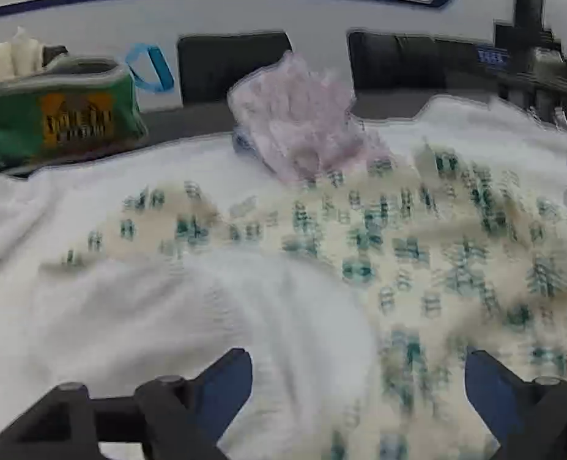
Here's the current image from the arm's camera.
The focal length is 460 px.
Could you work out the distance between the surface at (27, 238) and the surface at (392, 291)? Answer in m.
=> Roughly 0.349 m.
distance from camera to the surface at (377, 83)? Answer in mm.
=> The camera is 1799 mm from the surface at (377, 83).
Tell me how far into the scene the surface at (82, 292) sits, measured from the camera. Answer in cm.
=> The surface at (82, 292) sits about 32.0 cm away.
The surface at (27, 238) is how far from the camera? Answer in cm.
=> It's 40.7 cm away.
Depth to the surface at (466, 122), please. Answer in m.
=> Maybe 0.824 m.
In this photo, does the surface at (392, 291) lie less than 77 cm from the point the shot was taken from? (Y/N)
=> Y
